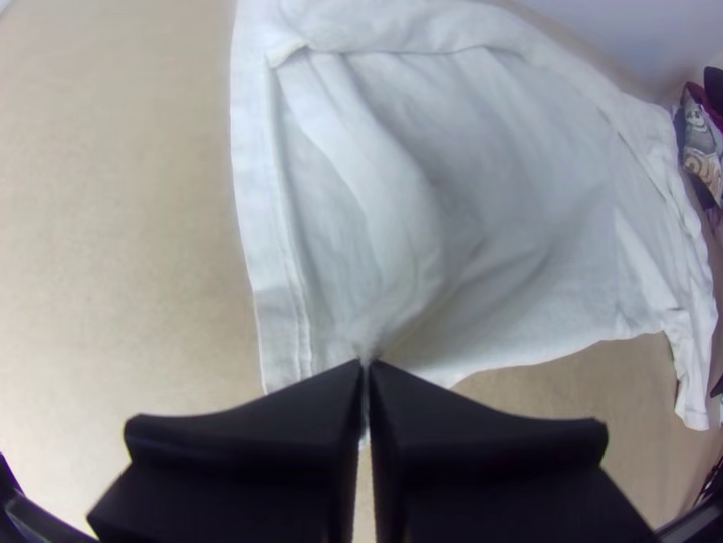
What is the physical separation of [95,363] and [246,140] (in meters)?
0.121

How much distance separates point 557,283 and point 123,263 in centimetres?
22.7

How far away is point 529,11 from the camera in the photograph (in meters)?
0.345

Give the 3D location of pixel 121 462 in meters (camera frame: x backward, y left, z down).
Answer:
(-0.098, 0.097, 0.076)

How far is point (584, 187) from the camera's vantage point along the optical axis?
230mm

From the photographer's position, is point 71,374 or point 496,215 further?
point 496,215

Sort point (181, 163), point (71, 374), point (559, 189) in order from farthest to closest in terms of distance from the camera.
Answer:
point (559, 189) → point (181, 163) → point (71, 374)

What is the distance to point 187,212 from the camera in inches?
5.32

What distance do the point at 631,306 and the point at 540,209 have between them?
12.2 cm

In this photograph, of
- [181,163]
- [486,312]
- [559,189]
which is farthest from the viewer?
[559,189]

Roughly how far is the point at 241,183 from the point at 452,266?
0.104 metres

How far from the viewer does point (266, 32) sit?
16.6 cm

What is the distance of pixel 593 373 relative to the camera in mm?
189

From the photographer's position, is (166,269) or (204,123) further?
(204,123)

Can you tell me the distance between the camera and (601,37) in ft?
1.639

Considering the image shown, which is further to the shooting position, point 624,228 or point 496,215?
point 624,228

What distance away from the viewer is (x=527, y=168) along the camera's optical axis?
206 millimetres

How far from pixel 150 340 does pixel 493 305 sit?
15.7 cm

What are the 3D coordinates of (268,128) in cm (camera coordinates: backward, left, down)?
(-15.4, 4.5, -7.0)

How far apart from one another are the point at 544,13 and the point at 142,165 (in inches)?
27.96

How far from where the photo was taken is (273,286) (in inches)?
5.34

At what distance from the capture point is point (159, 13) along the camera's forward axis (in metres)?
0.157

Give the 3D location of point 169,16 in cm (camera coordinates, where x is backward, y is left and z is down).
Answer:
(-15.9, 12.9, -17.2)
